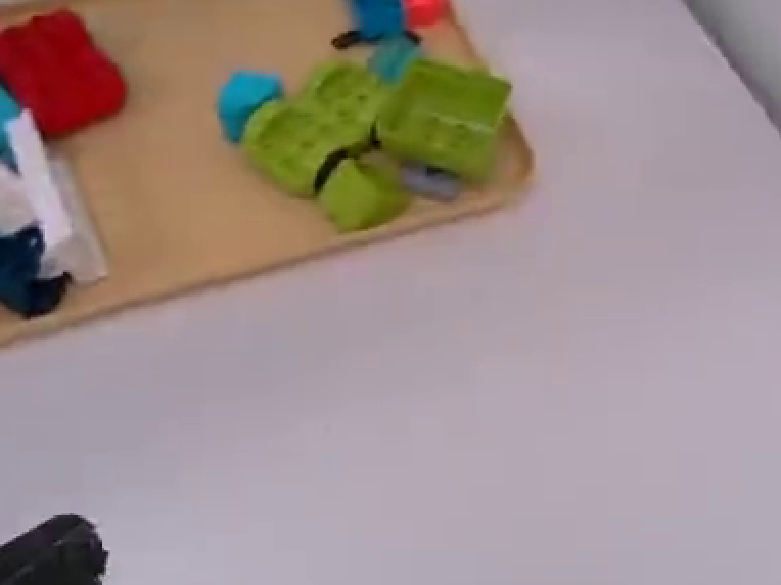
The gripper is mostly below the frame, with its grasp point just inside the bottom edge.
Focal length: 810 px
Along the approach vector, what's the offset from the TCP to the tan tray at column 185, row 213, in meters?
0.353
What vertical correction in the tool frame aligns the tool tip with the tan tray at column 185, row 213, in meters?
0.101 down
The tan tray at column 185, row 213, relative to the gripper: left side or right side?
left
